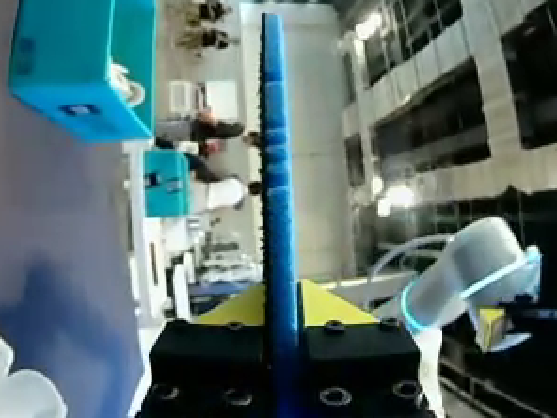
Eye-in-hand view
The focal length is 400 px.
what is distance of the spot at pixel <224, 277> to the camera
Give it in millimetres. about 4981 millimetres
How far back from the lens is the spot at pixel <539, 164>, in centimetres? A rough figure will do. about 391 centimetres
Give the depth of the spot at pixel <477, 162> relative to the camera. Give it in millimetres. about 4984 millimetres
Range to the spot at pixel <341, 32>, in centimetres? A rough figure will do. about 691 centimetres
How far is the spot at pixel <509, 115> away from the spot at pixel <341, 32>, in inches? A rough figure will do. about 152 inches
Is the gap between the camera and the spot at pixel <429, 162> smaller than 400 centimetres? no
